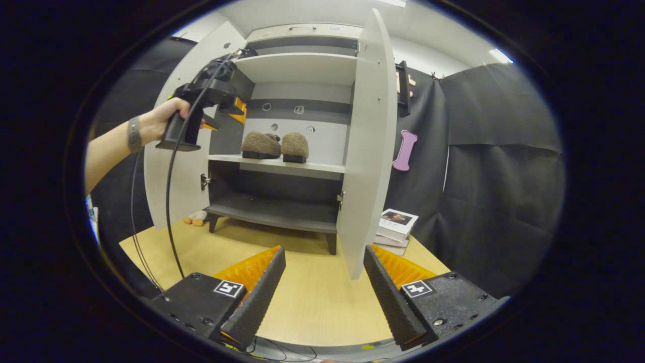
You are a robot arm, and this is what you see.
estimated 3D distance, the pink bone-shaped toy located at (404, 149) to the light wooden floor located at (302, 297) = 1033 mm
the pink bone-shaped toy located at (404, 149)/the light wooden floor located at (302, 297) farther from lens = the pink bone-shaped toy
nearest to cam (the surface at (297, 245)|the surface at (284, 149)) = the surface at (284, 149)
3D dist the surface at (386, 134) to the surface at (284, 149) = 280 mm
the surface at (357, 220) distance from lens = 280 mm
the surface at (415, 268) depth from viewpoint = 87 mm
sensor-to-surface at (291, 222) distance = 480 mm
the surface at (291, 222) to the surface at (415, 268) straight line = 430 mm
